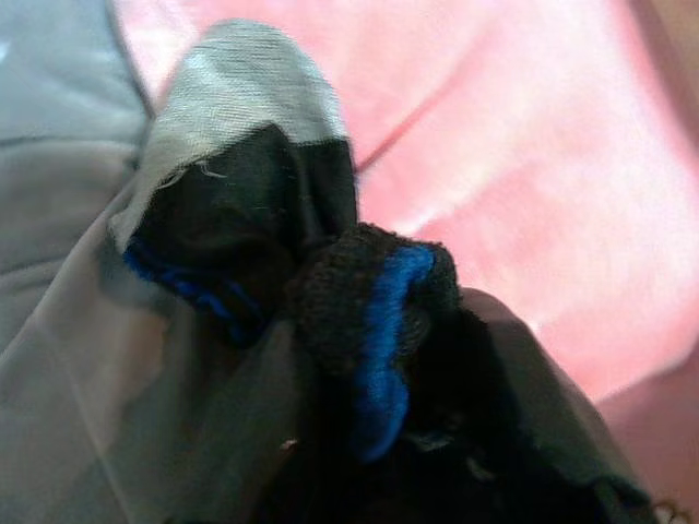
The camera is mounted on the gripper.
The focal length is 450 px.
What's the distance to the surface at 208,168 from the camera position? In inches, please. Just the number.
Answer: 4.2
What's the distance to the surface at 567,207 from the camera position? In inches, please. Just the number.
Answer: 4.7
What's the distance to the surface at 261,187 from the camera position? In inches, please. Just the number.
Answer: 4.4
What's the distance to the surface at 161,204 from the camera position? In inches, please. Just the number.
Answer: 4.1
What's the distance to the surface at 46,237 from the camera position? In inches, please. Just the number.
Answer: 4.6
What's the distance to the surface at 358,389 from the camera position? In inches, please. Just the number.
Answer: 2.7
